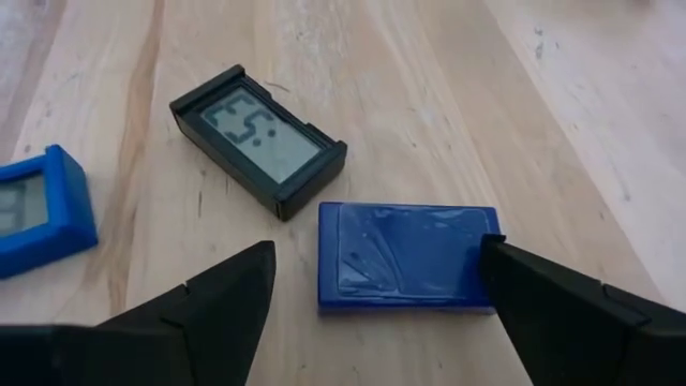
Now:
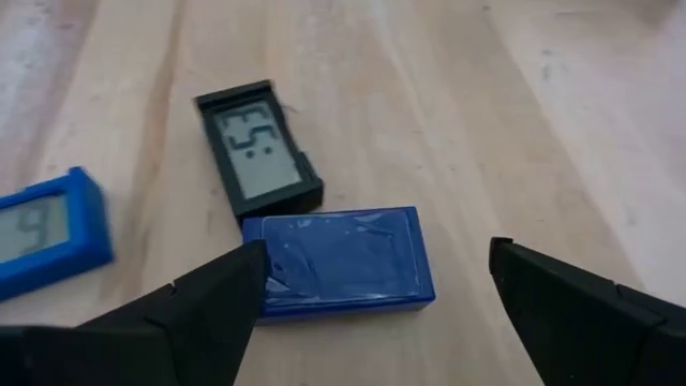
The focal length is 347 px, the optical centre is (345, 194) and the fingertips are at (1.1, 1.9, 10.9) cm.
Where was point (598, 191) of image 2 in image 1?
[594, 167]
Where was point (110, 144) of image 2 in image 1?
[91, 123]
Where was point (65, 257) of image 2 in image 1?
[45, 241]
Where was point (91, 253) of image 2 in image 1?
[73, 236]
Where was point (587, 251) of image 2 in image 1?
[585, 226]
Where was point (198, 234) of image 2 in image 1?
[188, 216]
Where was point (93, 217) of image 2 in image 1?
[74, 198]
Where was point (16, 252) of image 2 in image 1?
out of view
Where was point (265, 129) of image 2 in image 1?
[257, 114]
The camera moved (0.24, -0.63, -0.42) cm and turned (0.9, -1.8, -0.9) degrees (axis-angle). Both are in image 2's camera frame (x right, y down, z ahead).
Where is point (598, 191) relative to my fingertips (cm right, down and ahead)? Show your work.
Match in image 1: (594, 167)
Lens distortion: small
Without the rotation = (594, 167) rotated by (-0.9, 1.8, 0.9) degrees = (611, 176)
Disparity in y = 176 - 191 = -15 px
Pixels from centre = 176 - 194 = -18 px
Depth = (focal length * move down - pixels from centre * move ahead) / disparity = (347 * (-0.63) - (-18) * (-0.42)) / (-15) = (-218.61 - 7.56) / (-15) = -226.17 / (-15) = 15.1 cm
Right of the camera: about 11.2 cm
Down from the camera: about -0.1 cm
From the fingertips = (right, down, depth) - fingertips = (11.2, -0.1, 15.1) - (1.1, 1.9, 10.9) = (10.1, -2.0, 4.2) cm
Between the fingers? no
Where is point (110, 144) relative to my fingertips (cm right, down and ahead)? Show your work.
Match in image 1: (91, 123)
Lens distortion: small
Without the rotation = (91, 123) rotated by (-0.9, 1.8, 0.9) degrees = (109, 126)
Disparity in y = 126 - 144 = -18 px
Pixels from centre = 126 - 194 = -68 px
Depth = (focal length * move down - pixels from centre * move ahead) / disparity = (347 * (-0.63) - (-68) * (-0.42)) / (-18) = (-218.61 - 28.56) / (-18) = -247.17 / (-18) = 13.7 cm
Right of the camera = (x - centre x) * depth / focal length = (110 - 345) * 13.7 / 347 = -9.3 cm
Down from the camera = (y - centre y) * depth / focal length = (144 - 194) * 13.7 / 347 = -2.0 cm
From the fingertips = (right, down, depth) - fingertips = (-9.3, -2.0, 13.7) - (1.1, 1.9, 10.9) = (-10.4, -3.9, 2.8) cm
Between the fingers? no
